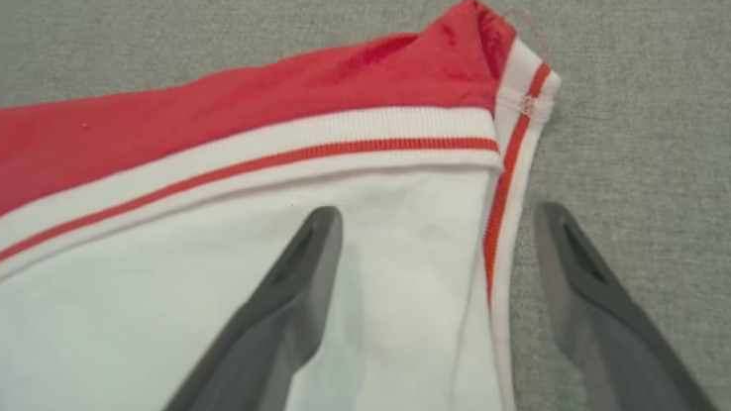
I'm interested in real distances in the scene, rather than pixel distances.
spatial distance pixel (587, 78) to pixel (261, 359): 127 mm.
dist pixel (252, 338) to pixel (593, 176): 99 mm.
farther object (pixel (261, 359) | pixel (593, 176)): Pixel (593, 176).
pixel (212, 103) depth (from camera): 153 mm.
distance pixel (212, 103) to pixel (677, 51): 148 mm.
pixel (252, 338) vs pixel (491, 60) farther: Pixel (491, 60).
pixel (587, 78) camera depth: 146 mm.
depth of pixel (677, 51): 145 mm.
